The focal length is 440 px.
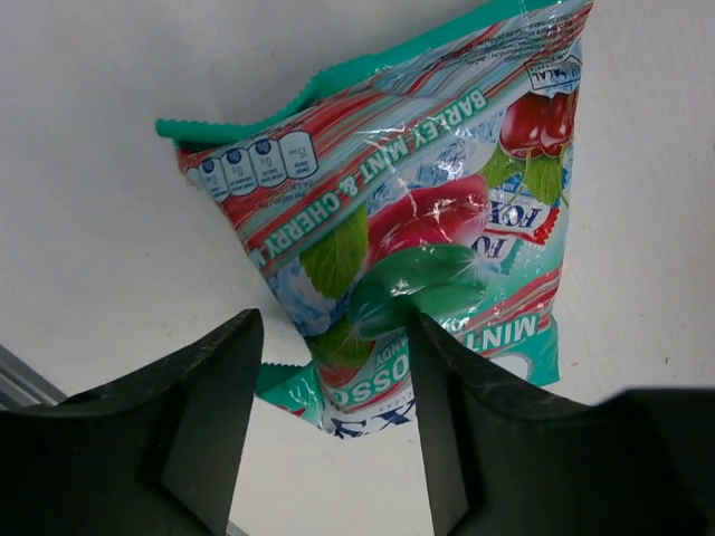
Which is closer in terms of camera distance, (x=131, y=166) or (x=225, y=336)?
(x=225, y=336)

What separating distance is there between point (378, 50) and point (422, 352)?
99mm

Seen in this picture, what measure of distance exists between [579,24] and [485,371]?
107 mm

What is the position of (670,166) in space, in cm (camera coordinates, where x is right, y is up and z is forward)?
(11.9, 3.9, 16.1)

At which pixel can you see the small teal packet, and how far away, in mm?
(425, 201), 130 mm

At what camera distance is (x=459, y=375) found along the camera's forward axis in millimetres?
88

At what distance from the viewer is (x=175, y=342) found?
8.13 inches

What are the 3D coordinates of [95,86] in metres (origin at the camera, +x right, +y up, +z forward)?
(-0.089, 0.065, 0.152)

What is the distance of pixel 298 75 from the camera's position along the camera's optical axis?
149 millimetres

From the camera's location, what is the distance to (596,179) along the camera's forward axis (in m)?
0.16

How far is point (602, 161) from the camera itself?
0.16 m

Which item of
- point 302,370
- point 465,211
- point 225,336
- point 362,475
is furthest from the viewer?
point 362,475

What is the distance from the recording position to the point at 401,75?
126 millimetres

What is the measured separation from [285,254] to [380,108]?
0.05 metres

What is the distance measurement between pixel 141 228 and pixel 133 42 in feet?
0.23

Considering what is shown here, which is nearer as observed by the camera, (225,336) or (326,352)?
(225,336)

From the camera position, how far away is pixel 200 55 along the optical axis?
14.7cm

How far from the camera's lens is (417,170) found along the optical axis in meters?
0.12

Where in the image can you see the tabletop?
[102,223]
